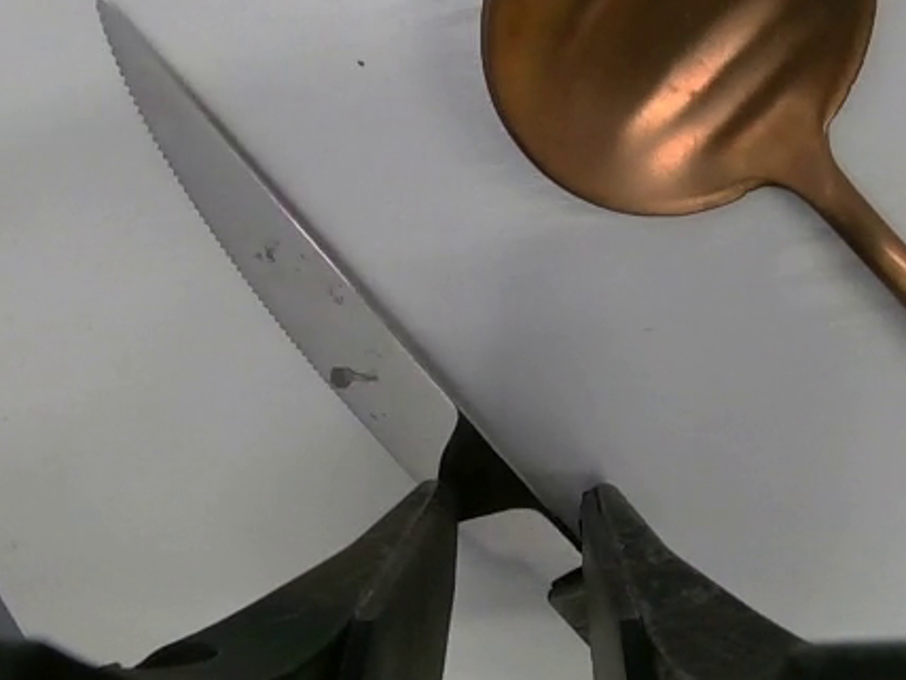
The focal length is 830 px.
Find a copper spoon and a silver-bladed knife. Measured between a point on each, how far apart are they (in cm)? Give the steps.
Copper spoon: pixel (676, 34), depth ≈ 9.7 cm
Silver-bladed knife: pixel (333, 320), depth ≈ 14.3 cm
Difference across the image ≈ 6.0 cm
Depth difference = 14.3 − 9.7 = 4.6 cm
Straight-line distance = √(difference across the image² + depth difference²) = √(6.0² + 4.6²) = 7.6 cm
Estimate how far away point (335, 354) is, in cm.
14.5
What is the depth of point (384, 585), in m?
0.095
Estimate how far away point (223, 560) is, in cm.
17.1
